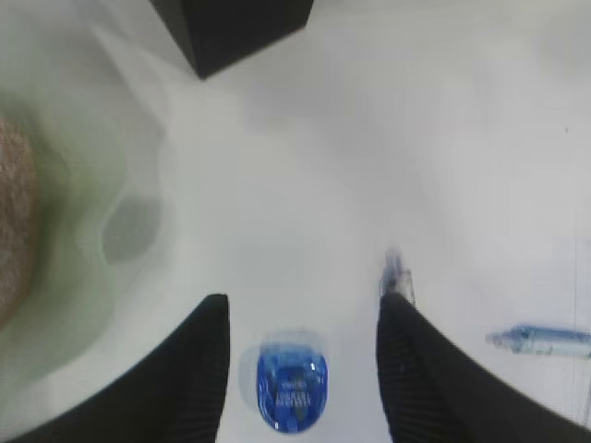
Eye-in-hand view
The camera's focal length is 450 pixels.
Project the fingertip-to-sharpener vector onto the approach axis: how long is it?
7.8 centimetres
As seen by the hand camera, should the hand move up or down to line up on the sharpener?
Down
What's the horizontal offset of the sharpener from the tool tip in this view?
0.4 centimetres to the left
